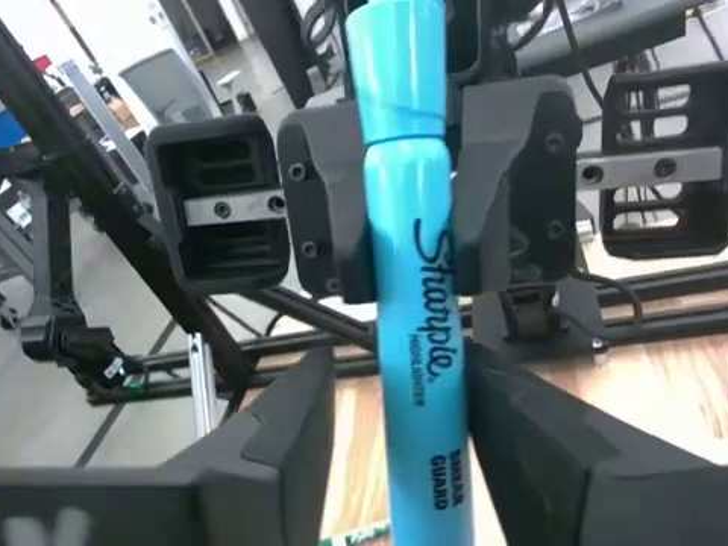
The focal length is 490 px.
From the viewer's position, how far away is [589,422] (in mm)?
69

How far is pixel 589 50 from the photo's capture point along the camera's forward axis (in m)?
0.763

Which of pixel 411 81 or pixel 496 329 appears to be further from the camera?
pixel 496 329

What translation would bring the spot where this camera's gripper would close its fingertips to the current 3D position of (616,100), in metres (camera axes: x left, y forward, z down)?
(-0.071, 0.044, -0.072)

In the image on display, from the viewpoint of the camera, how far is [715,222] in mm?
149

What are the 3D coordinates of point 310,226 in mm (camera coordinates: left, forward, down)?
(16, 142, -13)

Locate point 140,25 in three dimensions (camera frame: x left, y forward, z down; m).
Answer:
(1.598, 3.439, -1.769)

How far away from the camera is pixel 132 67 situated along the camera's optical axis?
9.333ft

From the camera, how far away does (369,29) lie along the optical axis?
0.295 ft

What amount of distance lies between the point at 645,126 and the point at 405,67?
0.100m

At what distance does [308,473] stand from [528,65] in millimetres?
815

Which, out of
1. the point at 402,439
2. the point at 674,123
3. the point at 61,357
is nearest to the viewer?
the point at 402,439

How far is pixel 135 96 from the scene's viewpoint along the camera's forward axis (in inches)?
117.71

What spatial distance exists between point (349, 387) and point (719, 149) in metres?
0.458

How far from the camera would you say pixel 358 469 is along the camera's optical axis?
18.43 inches

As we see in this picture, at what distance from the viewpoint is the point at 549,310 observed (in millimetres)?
469

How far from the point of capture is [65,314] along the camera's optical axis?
63.8 cm

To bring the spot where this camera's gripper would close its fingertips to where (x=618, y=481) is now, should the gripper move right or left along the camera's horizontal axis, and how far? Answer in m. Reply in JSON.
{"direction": "right", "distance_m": 0.021}

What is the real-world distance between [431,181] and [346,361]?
49.2cm

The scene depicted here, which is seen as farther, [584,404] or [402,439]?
[402,439]

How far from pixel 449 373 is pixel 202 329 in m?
0.509

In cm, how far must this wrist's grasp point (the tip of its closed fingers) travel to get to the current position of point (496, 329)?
41.7

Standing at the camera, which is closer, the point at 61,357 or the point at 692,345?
the point at 692,345

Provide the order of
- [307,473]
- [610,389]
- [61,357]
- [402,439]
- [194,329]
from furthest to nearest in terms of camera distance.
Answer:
[61,357] → [194,329] → [610,389] → [402,439] → [307,473]

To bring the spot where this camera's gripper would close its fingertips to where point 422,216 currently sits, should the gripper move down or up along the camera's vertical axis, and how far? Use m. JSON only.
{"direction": "up", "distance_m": 0.029}

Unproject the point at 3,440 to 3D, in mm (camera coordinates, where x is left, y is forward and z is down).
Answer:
(1654, 2185, 769)

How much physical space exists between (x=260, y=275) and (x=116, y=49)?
3.938 m
